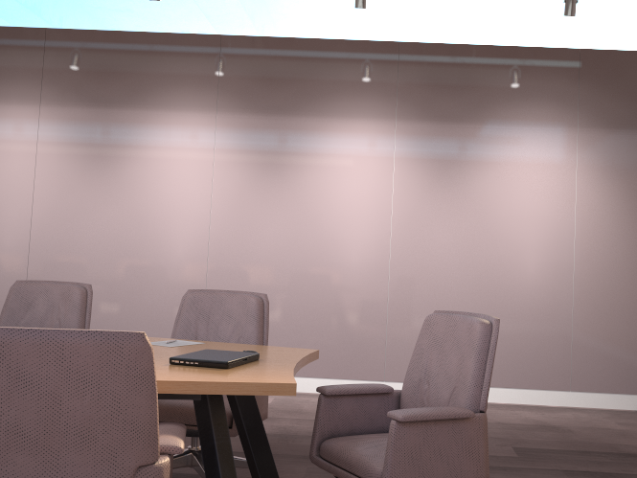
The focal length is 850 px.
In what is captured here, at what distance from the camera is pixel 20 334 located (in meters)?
2.13

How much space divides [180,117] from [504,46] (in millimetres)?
2872

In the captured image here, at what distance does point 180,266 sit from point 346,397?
4.01 m

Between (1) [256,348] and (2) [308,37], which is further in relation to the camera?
(2) [308,37]

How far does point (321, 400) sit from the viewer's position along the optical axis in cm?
354

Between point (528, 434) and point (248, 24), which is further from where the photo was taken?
point (248, 24)

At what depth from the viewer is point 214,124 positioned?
7366 mm

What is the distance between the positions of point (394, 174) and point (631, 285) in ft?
7.24

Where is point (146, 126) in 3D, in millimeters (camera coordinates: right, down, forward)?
(-1497, -976, 7408)

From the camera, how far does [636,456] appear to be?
5334mm

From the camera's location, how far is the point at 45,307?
4649 millimetres

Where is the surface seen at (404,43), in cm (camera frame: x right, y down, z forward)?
(75, -169, 726)

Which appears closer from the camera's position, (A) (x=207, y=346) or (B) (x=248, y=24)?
(A) (x=207, y=346)

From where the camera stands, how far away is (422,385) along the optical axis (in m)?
3.58

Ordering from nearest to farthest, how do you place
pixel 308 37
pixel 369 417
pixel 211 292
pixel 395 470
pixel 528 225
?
pixel 395 470 < pixel 369 417 < pixel 211 292 < pixel 528 225 < pixel 308 37

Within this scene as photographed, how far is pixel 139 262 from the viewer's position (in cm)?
739

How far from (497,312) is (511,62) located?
214cm

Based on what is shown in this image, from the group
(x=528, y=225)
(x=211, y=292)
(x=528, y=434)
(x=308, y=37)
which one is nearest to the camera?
(x=211, y=292)

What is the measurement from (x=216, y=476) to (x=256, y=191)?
15.1 ft

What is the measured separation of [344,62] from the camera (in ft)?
23.9

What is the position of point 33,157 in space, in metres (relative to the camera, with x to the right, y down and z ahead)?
(-2.48, -0.71, 7.48)

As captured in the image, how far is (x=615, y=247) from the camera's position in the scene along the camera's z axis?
7.09 meters

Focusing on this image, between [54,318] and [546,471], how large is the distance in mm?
2854
